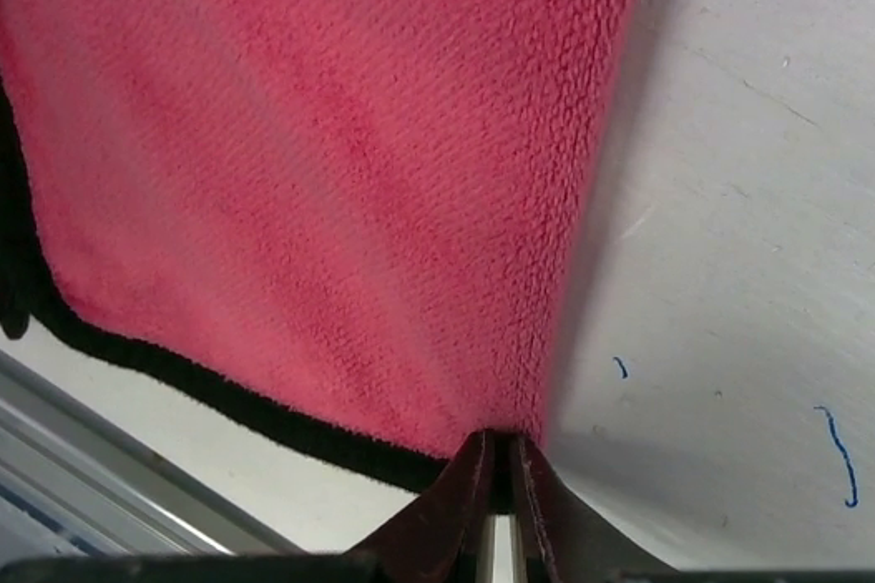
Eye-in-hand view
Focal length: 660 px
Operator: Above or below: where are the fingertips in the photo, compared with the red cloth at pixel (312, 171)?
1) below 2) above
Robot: 1
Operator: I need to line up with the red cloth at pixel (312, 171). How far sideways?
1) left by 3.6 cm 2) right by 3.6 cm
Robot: 1
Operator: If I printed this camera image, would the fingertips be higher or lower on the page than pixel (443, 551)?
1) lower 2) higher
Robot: 2
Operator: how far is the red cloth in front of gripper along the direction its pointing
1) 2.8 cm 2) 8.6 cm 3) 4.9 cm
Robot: 1
